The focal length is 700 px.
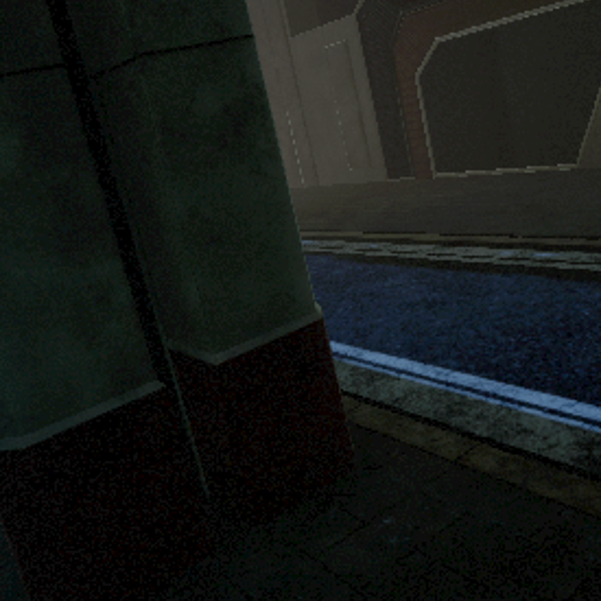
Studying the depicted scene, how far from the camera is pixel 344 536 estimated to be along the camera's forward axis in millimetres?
4150

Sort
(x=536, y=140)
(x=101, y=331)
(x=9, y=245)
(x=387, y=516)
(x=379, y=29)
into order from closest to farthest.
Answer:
1. (x=9, y=245)
2. (x=101, y=331)
3. (x=387, y=516)
4. (x=536, y=140)
5. (x=379, y=29)

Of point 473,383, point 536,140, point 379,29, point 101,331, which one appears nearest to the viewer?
point 101,331

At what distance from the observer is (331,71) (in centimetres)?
1923

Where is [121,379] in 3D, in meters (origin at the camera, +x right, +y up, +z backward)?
(-0.98, -0.43, -3.86)

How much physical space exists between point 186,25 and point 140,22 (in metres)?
0.27

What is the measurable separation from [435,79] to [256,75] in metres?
13.3

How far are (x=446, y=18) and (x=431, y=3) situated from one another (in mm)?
607

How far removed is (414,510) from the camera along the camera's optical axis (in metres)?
4.24

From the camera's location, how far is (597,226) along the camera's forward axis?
370 inches

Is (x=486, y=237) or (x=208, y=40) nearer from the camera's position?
(x=208, y=40)

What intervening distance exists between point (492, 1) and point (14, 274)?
44.7ft

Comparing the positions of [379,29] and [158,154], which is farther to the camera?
[379,29]

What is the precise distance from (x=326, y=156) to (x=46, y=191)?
58.3ft

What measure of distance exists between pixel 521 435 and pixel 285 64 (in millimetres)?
17964

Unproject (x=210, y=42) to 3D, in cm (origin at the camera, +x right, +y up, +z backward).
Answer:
(-51, 147, -395)

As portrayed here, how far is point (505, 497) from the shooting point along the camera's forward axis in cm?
415

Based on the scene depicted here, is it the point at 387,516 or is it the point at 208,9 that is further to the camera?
the point at 387,516

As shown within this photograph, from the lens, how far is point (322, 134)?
20585mm

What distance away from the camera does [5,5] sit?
3346 mm

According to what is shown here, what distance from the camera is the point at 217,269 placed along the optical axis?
4120mm

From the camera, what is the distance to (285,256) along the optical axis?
4371 millimetres

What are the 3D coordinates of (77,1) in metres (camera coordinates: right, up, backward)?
(-1.31, 1.77, -4.10)
